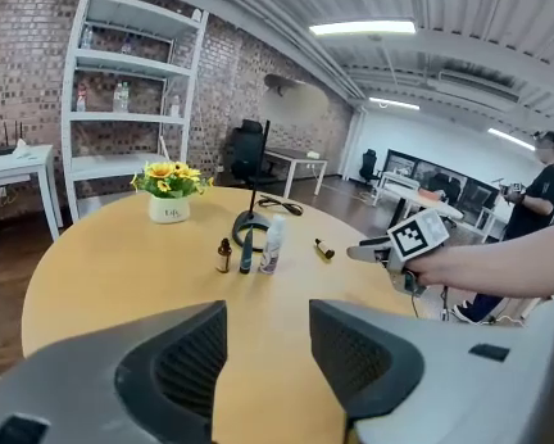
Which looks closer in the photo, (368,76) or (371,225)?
(371,225)

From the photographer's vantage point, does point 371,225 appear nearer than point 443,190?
Yes

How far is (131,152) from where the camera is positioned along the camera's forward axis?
167.5cm

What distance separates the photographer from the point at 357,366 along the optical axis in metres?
0.069

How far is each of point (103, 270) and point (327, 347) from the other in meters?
0.454

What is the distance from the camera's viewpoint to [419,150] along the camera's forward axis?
4.607 metres

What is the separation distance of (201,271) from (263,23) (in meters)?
3.366

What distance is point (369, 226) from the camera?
302.5 centimetres

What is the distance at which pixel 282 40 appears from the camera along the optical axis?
2.360 metres

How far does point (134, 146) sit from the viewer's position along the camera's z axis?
65.92 inches

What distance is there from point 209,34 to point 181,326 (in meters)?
2.857

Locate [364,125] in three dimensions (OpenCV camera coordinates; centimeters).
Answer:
(278.7, -297.4, 532.9)

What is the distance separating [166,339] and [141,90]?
7.773ft

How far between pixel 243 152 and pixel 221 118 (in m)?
0.567

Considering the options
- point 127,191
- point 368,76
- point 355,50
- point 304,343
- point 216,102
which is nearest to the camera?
point 304,343

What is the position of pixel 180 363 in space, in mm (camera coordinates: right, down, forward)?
(-40, 62, 69)

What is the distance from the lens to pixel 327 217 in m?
0.859

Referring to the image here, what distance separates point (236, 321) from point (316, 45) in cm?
365.0

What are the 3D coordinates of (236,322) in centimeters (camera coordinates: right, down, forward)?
(-7.0, 18.0, 32.3)

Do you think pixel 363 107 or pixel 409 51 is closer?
pixel 409 51

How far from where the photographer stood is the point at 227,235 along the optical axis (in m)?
0.561

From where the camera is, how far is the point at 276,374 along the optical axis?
25.7 cm

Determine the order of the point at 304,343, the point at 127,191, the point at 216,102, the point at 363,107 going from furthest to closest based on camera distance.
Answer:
the point at 363,107 → the point at 216,102 → the point at 127,191 → the point at 304,343
